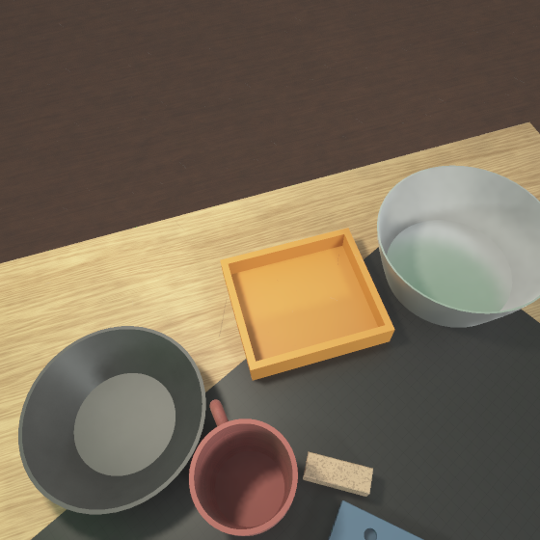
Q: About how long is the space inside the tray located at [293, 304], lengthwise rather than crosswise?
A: ~13 cm
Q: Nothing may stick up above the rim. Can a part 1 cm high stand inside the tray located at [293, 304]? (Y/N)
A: Y
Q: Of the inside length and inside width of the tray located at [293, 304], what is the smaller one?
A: ~11 cm
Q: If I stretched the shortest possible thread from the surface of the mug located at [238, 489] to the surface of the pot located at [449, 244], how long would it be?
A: ~17 cm
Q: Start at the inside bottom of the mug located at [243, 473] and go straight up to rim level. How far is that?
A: ~7 cm
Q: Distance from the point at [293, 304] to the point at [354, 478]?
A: ~18 cm
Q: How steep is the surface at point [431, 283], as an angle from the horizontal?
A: ~0°
